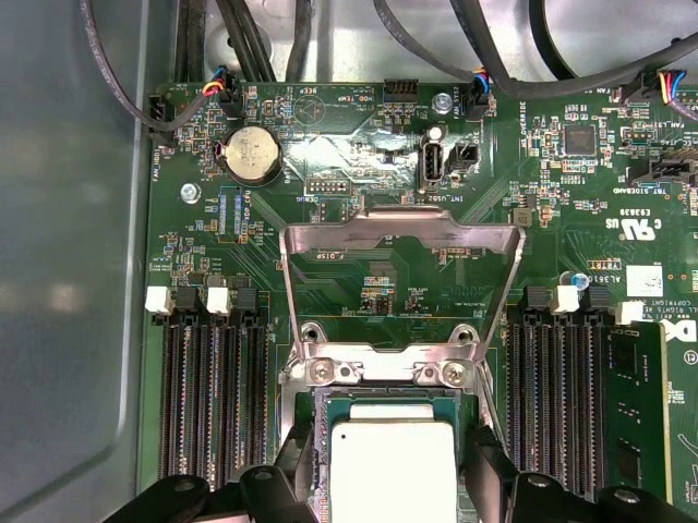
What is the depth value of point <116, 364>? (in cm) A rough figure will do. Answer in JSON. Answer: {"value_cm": 15}
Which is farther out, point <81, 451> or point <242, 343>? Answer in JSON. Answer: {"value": "point <242, 343>"}
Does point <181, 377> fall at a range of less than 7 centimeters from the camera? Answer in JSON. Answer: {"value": false}
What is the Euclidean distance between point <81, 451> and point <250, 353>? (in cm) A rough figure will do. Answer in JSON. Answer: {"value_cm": 6}
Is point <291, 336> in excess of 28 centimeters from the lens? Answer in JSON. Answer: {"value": false}
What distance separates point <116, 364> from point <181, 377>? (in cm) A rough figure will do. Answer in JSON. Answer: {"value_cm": 2}
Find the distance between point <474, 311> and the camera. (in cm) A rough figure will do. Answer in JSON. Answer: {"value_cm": 16}
